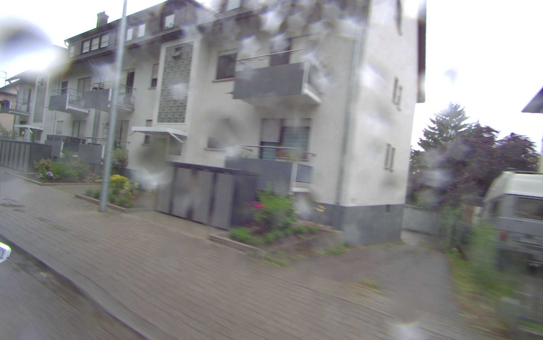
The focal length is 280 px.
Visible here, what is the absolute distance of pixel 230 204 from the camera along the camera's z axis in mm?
6247

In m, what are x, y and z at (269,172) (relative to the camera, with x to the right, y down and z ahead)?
(-0.10, -0.15, 8.43)

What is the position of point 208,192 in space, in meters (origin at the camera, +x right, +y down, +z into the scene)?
(-1.51, 0.34, 6.61)

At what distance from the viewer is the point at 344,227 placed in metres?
8.40

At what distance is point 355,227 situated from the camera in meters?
9.20

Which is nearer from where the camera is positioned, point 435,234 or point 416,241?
point 416,241

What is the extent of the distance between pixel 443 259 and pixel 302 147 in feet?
25.2

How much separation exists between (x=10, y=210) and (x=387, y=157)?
12642 mm

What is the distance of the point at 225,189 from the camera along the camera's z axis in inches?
252

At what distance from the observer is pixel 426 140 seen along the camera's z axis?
40276mm

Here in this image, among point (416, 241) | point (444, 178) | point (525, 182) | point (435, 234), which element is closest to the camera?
point (525, 182)

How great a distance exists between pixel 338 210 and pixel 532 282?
4718 mm

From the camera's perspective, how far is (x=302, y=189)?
8.50m

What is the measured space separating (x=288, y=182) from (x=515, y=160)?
14.9 meters

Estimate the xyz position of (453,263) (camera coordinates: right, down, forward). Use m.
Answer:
(6.57, 3.01, 10.12)

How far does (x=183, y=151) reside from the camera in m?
11.8

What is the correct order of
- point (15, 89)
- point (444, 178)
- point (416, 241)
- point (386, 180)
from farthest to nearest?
point (15, 89) → point (444, 178) → point (416, 241) → point (386, 180)

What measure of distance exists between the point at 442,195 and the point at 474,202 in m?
4.94

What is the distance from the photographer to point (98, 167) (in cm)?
1704

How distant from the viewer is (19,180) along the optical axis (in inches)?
419

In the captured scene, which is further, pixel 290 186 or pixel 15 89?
pixel 15 89

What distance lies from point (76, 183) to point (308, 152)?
9.42 meters

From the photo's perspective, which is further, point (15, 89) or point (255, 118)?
point (15, 89)
